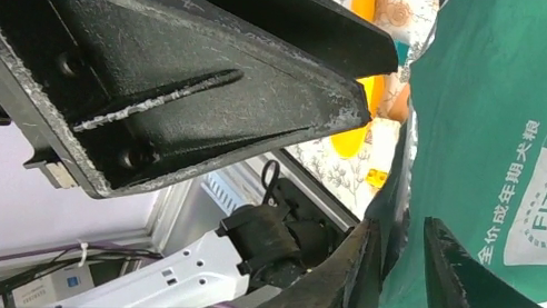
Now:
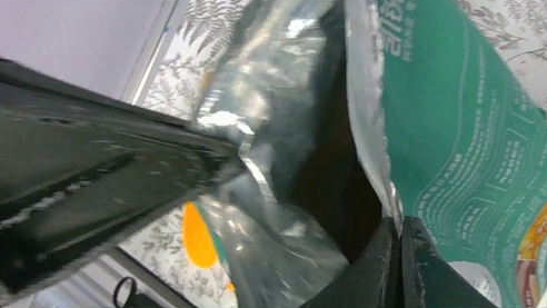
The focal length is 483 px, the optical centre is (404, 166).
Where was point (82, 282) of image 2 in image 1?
[236, 162]
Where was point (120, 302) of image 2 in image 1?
[266, 183]
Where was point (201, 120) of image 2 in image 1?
moved
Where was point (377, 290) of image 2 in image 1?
on the gripper
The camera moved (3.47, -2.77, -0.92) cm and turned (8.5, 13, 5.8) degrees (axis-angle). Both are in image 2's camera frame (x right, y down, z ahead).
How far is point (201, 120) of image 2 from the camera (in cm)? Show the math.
Match in image 1: it moved, so can't triangulate
Estimated depth ≈ 17.2 cm
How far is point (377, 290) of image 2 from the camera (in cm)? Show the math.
Match in image 1: it moves with the camera, so can't triangulate
Estimated depth ≈ 8.7 cm
